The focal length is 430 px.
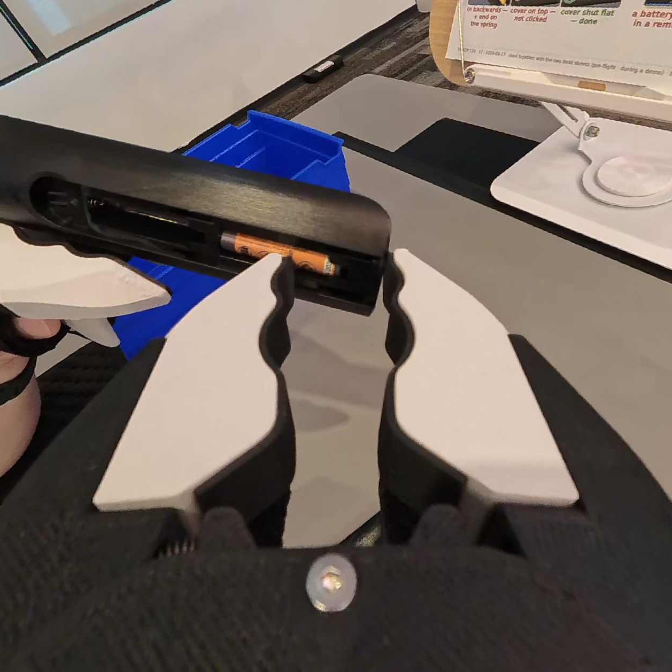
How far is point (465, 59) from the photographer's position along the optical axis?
34.5cm

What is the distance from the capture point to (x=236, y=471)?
7.1cm

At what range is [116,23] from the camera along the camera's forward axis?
2.19 m

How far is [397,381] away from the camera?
0.277ft

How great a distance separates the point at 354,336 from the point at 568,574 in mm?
344

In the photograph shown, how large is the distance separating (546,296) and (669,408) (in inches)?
4.55

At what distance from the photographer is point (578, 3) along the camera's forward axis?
0.26 meters

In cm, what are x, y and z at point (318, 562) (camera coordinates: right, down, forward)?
(-0.2, 2.7, 5.6)

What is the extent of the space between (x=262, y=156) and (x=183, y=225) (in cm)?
48.5

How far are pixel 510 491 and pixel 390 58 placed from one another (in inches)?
125.92

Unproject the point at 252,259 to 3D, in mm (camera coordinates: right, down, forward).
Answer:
(-29, -28, 149)

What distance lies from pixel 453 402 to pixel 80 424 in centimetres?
6.6

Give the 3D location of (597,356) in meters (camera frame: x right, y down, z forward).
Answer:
(0.190, 0.013, 0.316)

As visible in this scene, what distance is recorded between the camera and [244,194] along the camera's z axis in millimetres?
137

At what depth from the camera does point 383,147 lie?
0.58 metres

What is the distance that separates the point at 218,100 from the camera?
261.9 cm

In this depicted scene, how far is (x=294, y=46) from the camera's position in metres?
2.68

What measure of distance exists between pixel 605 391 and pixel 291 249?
0.862ft
